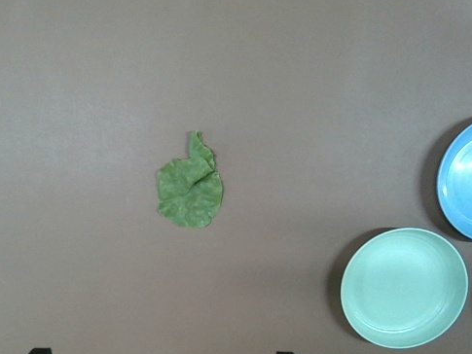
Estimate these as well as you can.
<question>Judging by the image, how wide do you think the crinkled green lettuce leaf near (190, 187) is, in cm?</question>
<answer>I'd estimate 9.9 cm.</answer>
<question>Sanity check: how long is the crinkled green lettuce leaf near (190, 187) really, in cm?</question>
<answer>14.7 cm end to end.</answer>
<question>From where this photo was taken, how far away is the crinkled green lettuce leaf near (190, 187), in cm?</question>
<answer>I'd estimate 59.5 cm.</answer>
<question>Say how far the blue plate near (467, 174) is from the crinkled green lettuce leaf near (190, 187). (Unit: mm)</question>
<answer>~432 mm</answer>
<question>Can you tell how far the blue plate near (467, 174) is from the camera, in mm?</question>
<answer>Around 581 mm.</answer>
